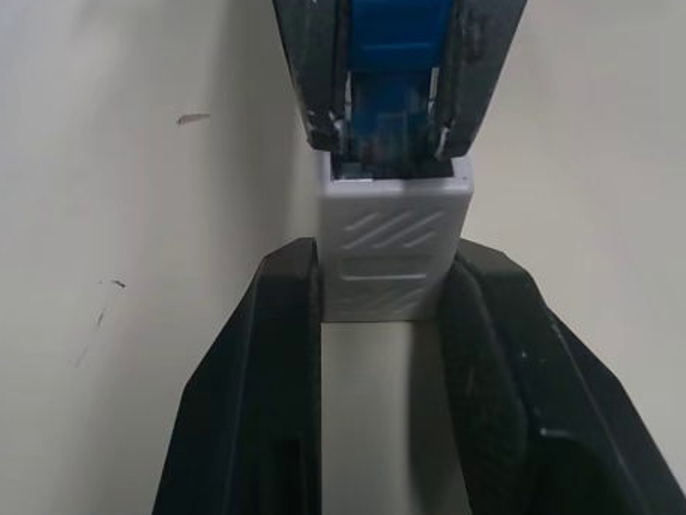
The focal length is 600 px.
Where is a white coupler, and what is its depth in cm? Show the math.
Position in the image: (394, 242)
Edges: (317, 237), (458, 240)
Size in the image = √((458 - 317)² + (240 - 237)²) = 141 px
Actual size ≈ 1.9 cm
Distance = focal length · actual size / size in the image = 600 · 1.9 / 141 = 8.1 cm
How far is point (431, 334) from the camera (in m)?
0.096
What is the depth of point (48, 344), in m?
0.097
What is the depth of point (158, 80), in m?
0.132
